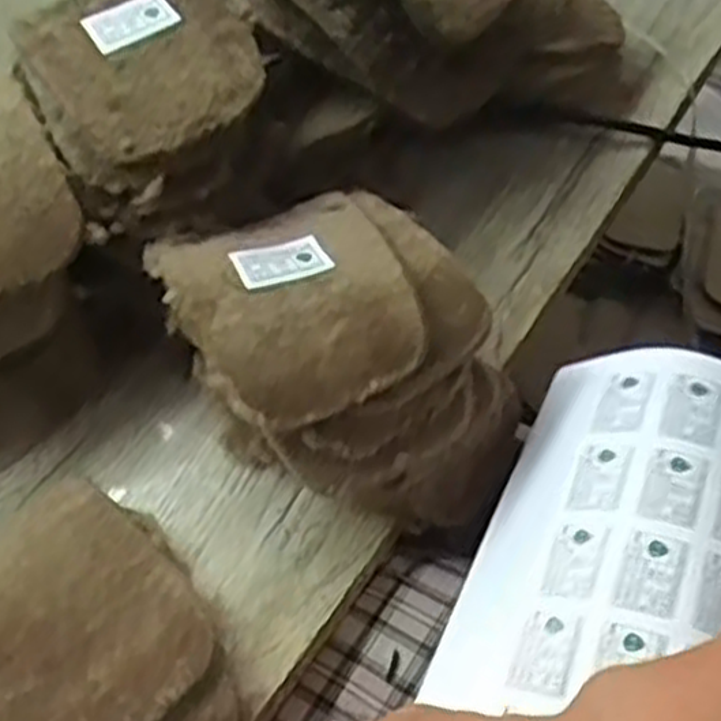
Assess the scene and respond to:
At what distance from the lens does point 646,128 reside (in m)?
0.599

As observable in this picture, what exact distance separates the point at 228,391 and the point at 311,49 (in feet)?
0.631

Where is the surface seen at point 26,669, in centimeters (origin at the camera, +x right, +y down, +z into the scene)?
(-12.9, 11.9, 38.8)

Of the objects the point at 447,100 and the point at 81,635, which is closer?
the point at 81,635

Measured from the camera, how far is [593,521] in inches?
15.87

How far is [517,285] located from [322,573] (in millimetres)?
191

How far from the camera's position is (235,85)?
46.5cm

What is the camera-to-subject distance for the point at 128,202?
1.520 feet

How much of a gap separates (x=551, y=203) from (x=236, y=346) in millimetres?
238

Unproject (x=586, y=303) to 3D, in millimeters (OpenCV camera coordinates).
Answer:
(228, -57, 1023)

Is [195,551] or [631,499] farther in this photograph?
[195,551]

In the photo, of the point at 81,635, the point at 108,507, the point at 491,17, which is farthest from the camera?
the point at 491,17

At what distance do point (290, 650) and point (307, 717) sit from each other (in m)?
0.030

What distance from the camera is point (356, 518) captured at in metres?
0.449

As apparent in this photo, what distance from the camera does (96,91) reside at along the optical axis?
0.467 meters

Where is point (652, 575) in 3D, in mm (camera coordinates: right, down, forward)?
(111, 82, 380)

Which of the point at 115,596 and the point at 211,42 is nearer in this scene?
the point at 115,596

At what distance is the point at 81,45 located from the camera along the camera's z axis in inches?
19.15

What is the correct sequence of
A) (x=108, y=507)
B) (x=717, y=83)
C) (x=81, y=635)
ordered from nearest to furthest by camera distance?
(x=81, y=635) < (x=108, y=507) < (x=717, y=83)

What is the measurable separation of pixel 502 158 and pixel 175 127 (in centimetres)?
22.0

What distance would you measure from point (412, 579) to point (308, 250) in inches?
6.07

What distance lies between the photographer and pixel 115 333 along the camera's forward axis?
1.602 feet

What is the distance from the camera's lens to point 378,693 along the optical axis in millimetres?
421
